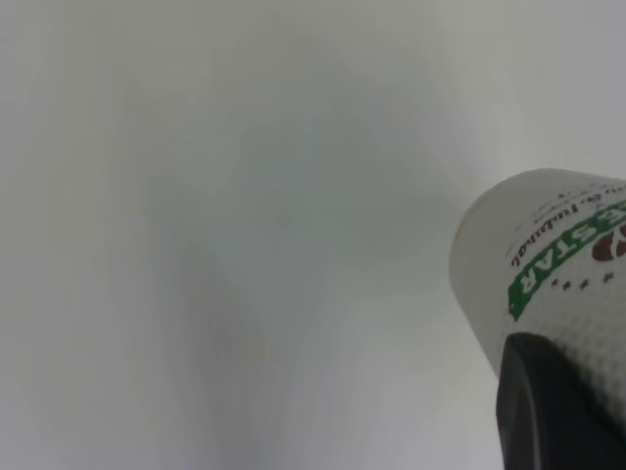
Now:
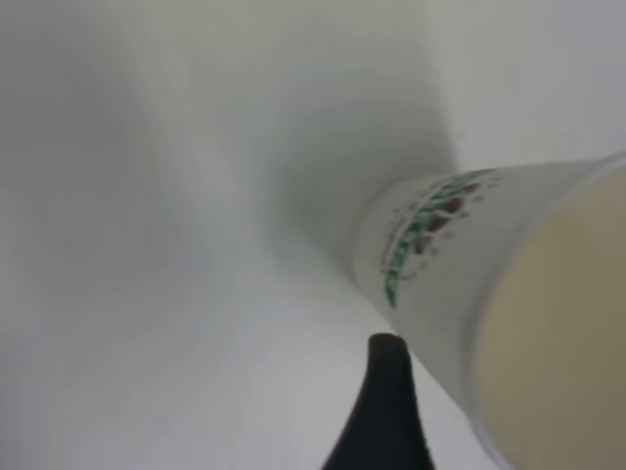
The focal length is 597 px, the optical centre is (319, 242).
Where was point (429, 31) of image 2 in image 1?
[486, 160]
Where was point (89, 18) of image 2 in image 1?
[261, 166]
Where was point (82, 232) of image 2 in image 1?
[250, 291]
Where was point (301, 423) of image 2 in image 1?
[389, 441]
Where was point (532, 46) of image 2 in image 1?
[576, 166]
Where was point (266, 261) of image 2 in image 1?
[364, 318]
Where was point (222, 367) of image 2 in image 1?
[332, 389]
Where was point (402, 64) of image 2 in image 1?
[465, 183]
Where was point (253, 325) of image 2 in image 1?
[354, 362]
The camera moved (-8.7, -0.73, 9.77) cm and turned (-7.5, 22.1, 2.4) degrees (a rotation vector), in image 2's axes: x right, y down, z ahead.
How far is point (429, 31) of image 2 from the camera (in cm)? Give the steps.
Match in image 1: (486, 160)
Lens distortion: small
Without the rotation = (486, 160) rotated by (7.5, -22.1, -2.4) degrees = (247, 79)
Shift in x = 247 - 429 = -182 px
Pixels from centre = 247 - 319 = -72 px
Depth = (focal length * move right - pixels from centre * move ahead) / shift = (597 * (-8.7) - (-72) * 9.77) / (-182) = (-5193.9 - (-703.44)) / (-182) = -4490.46 / (-182) = 24.7 cm
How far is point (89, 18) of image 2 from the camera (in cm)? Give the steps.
Match in image 1: (261, 166)
Lens distortion: small
Without the rotation = (261, 166) rotated by (7.5, -22.1, -2.4) degrees = (-5, 77)
Shift in x = -5 - 89 = -94 px
Pixels from centre = -5 - 319 = -324 px
Depth = (focal length * move right - pixels from centre * move ahead) / shift = (597 * (-8.7) - (-324) * 9.77) / (-94) = (-5193.9 - (-3165.48)) / (-94) = -2028.42 / (-94) = 21.6 cm
